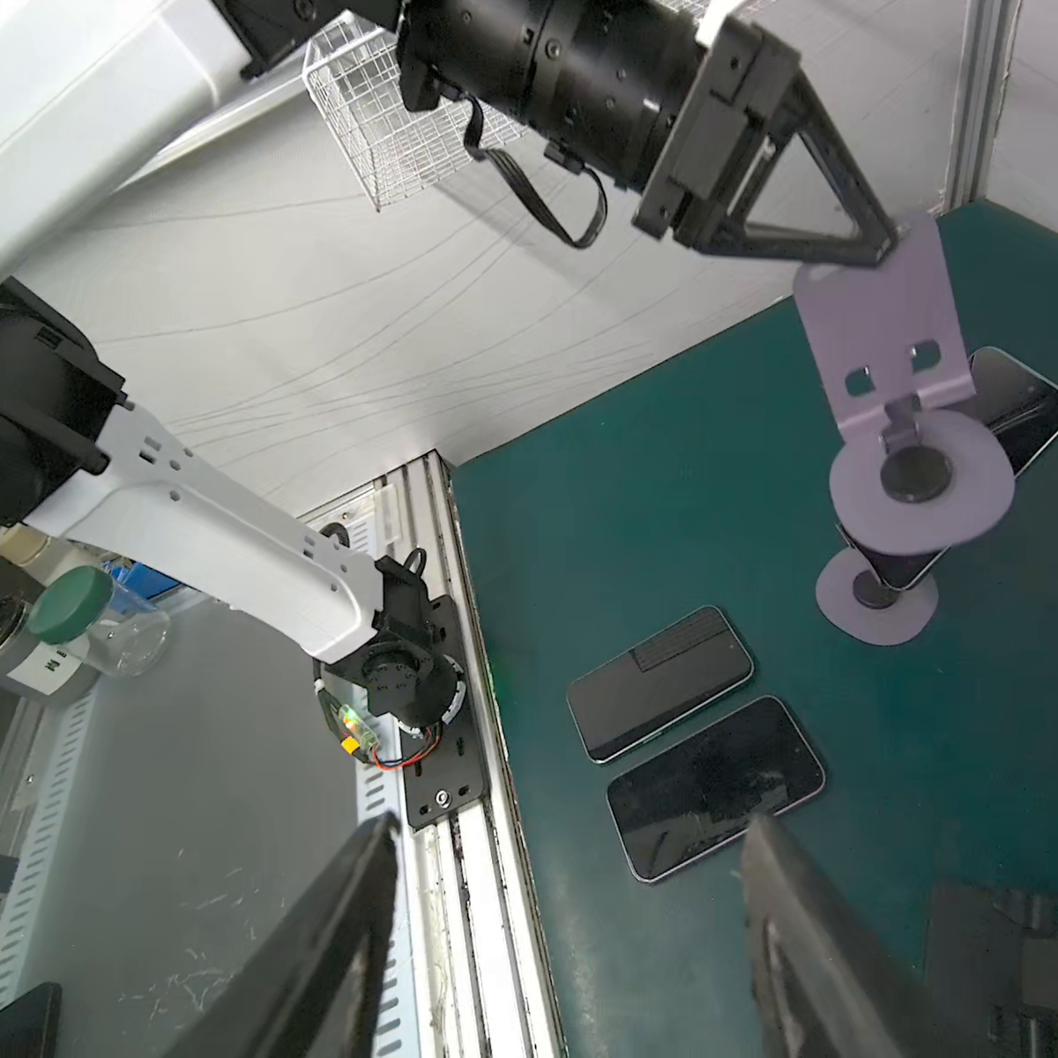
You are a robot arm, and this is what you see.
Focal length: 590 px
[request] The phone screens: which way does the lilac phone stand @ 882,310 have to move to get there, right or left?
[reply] left
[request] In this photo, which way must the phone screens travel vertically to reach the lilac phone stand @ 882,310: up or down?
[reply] up
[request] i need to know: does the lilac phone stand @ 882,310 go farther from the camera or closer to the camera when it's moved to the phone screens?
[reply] farther
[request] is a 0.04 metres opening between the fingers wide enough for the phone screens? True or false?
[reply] false
